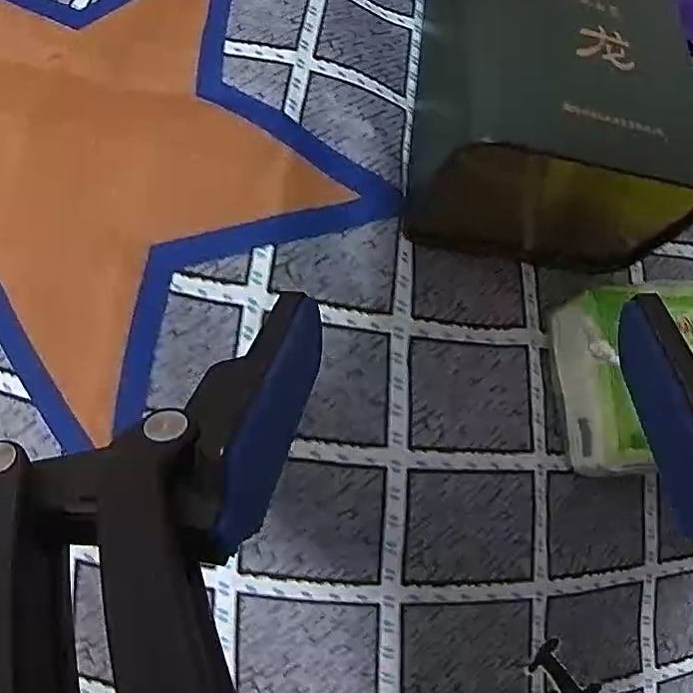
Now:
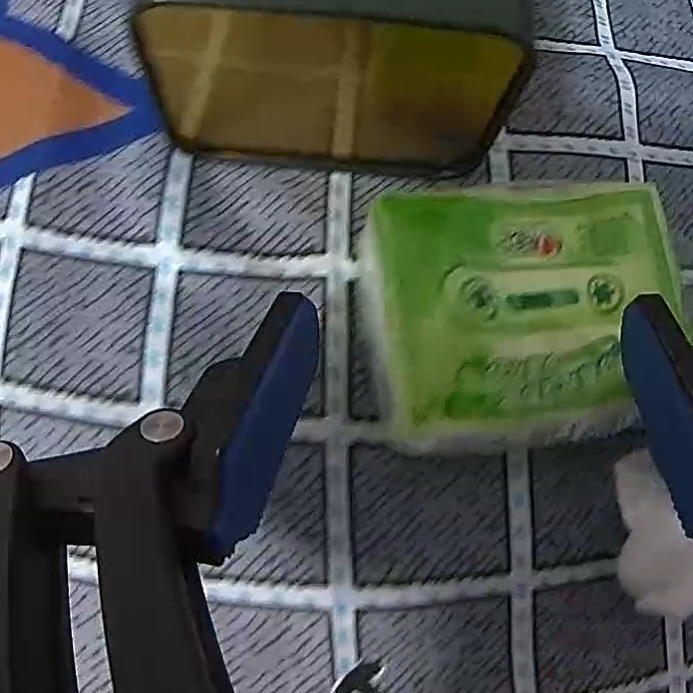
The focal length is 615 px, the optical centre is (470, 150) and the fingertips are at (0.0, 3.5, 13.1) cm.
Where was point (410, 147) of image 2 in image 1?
[584, 249]
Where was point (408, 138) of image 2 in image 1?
[585, 242]
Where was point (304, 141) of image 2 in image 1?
[510, 238]
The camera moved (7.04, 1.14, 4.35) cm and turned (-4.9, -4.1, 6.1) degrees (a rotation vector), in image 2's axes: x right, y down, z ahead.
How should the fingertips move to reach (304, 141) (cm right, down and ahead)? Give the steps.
In image 1: (510, 238)
Lens distortion: small
Corrected for the turn = (510, 238) rotated by (4.9, 4.1, -6.1) degrees = (560, 178)
Disparity in x = 560 − 304 = 256 px
Pixels from centre = 560 − 470 = 90 px
Depth = (focal length × move right − pixels from centre × move ahead) / disparity = (615 × 7.04 − 90 × 4.35) / 256 = (4329.6 − 391.5) / 256 = 3938.1 / 256 = 15.4 cm
Right of the camera = (x − centre x) × depth / focal length = (304 − 470) × 15.4 / 615 = -4.2 cm
Down from the camera = (y − centre y) × depth / focal length = (141 − 150) × 15.4 / 615 = -0.2 cm
From the fingertips = (right, down, depth) − fingertips = (-4.2, -0.2, 15.4) − (0.0, 3.5, 13.1) = (-4.2, -3.7, 2.3) cm
Would closing now pinch that exact spot? no
